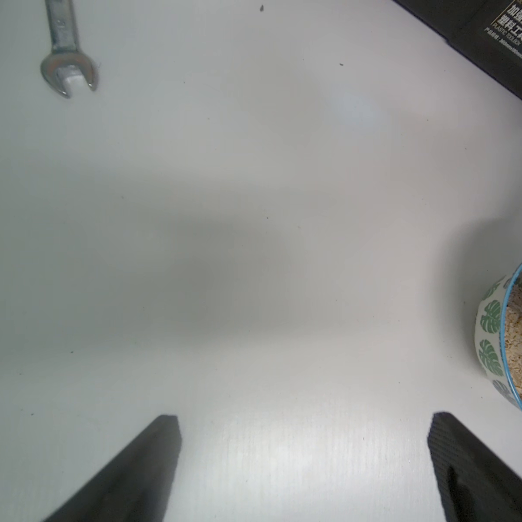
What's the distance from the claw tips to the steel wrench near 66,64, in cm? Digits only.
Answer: 22.4
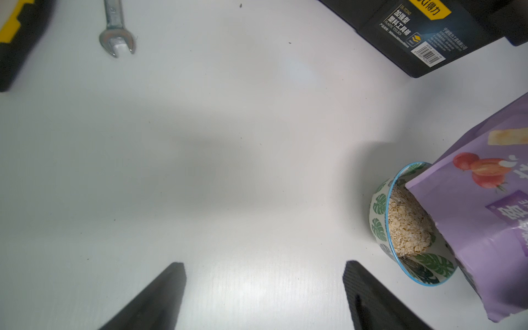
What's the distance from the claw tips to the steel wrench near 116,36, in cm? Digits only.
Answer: 22.4
